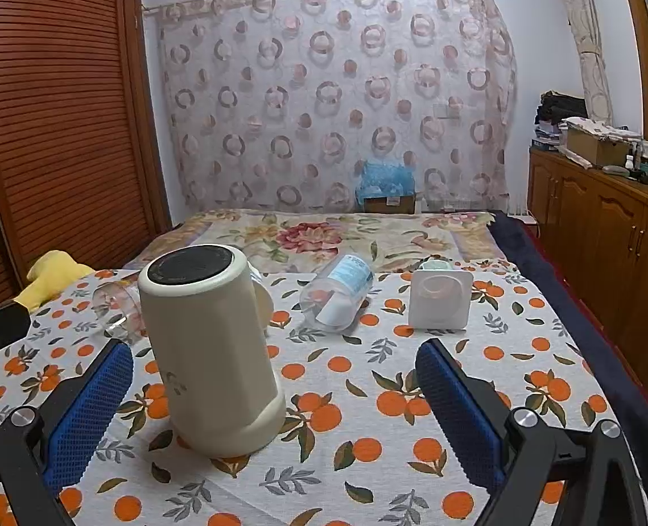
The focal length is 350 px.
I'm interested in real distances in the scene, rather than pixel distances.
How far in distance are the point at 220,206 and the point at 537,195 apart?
2.146 metres

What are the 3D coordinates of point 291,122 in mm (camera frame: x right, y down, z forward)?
(-190, -876, 2063)

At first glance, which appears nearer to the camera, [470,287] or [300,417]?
[300,417]

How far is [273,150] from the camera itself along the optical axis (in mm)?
2147

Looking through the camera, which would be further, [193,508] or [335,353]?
[335,353]

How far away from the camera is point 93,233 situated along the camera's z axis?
102.7 cm

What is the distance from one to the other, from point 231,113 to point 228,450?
2.218m

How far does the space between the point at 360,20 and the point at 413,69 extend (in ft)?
1.444

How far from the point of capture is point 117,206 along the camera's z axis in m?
1.154

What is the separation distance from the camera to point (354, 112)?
200.4 centimetres

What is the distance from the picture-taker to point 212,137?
214.7cm

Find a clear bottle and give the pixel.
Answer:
[336,295]

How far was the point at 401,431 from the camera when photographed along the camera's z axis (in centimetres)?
23.3

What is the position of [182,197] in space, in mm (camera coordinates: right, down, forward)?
(-1011, -475, 2353)

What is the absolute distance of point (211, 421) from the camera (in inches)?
7.94

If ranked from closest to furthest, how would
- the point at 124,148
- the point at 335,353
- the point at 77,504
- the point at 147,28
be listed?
the point at 77,504, the point at 335,353, the point at 124,148, the point at 147,28

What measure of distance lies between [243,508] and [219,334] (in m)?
0.117

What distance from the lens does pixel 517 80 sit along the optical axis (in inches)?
68.95
